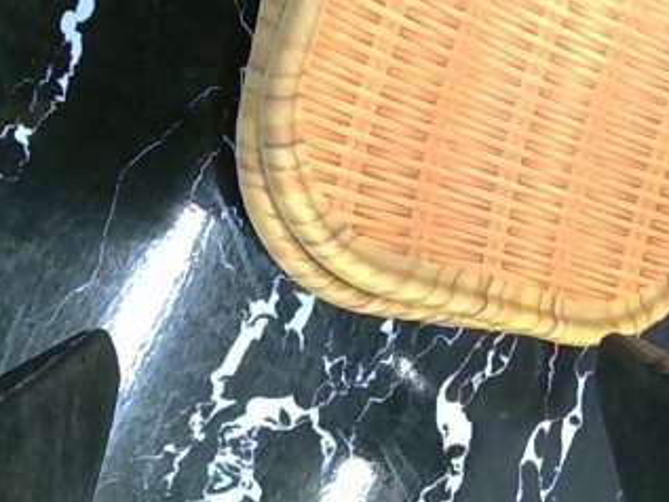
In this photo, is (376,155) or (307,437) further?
(307,437)

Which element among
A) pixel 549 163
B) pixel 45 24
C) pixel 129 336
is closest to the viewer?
pixel 45 24

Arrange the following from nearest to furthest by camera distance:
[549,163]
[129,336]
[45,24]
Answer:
[45,24], [129,336], [549,163]

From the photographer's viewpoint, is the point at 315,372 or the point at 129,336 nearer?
the point at 129,336

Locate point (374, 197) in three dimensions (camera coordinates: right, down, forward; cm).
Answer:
(1.4, -1.8, 27.3)

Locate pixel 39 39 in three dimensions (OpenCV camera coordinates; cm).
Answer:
(-9.0, -6.5, 25.4)

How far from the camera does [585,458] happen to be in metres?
0.374

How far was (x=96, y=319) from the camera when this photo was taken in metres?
0.278

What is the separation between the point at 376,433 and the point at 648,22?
0.192m

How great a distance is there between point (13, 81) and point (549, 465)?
0.269 metres

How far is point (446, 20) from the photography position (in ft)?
0.909

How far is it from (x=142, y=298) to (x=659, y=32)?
21.6 cm

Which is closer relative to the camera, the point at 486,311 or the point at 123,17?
the point at 123,17

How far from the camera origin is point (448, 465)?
0.346 meters

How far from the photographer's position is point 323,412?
12.51 inches

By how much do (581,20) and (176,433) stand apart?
0.211m

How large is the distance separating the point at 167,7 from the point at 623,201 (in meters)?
0.184

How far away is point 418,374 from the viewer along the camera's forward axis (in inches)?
13.01

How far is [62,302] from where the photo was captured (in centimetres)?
27.3

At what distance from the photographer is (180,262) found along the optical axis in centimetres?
28.5

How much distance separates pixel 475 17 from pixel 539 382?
0.529 feet

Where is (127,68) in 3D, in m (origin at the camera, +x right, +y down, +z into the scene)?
(-0.066, -0.058, 0.266)

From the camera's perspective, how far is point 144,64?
267 millimetres
